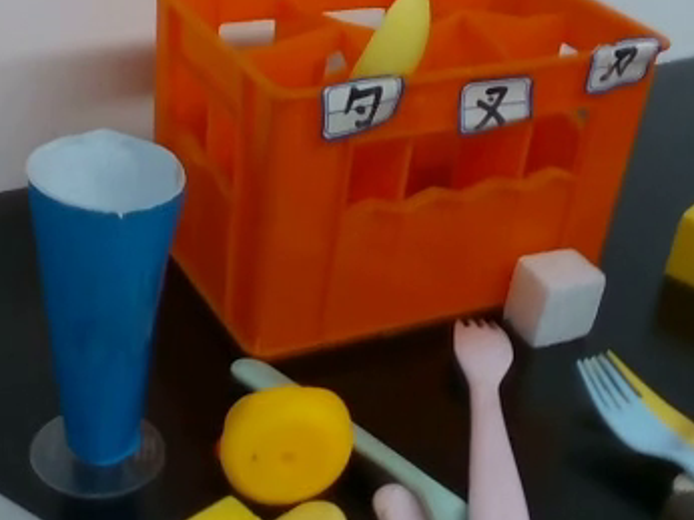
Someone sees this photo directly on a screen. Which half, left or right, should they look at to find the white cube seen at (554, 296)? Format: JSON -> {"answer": "right"}
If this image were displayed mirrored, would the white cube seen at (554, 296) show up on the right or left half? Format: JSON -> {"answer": "left"}
